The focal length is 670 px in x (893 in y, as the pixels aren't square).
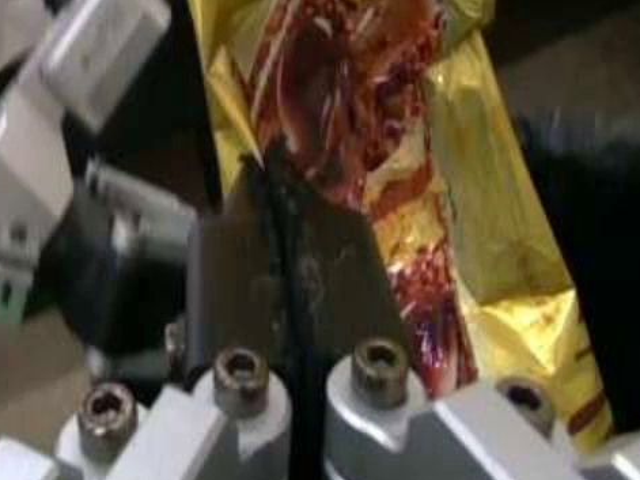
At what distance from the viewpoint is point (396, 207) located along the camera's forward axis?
147 millimetres

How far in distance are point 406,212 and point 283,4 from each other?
0.145 feet

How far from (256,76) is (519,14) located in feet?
3.802

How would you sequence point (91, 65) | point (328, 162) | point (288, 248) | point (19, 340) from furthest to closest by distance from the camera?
point (19, 340)
point (91, 65)
point (328, 162)
point (288, 248)

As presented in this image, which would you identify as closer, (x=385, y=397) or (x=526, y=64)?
(x=385, y=397)

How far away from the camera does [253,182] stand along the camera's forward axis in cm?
13.3

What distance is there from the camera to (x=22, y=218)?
0.667ft

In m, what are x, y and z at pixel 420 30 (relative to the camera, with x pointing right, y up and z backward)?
(0.019, 0.032, -0.137)

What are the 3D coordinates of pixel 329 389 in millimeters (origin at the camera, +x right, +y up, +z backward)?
(1, -15, -93)

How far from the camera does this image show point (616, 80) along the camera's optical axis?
110.9cm

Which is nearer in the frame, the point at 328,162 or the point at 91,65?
the point at 328,162

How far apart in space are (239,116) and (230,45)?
0.011 metres

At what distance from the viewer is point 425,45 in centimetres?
13.9

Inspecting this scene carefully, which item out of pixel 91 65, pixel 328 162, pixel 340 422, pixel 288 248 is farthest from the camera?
pixel 91 65

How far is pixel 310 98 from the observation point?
13.5cm

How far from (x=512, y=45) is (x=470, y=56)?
1100 millimetres

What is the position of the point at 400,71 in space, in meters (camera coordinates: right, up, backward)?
(0.016, 0.026, -0.139)

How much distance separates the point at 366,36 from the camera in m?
0.134

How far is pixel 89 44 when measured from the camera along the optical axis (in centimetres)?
21.4

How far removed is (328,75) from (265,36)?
15mm

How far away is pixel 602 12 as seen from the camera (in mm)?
1185

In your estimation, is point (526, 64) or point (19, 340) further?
point (526, 64)

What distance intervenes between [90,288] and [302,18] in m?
0.116
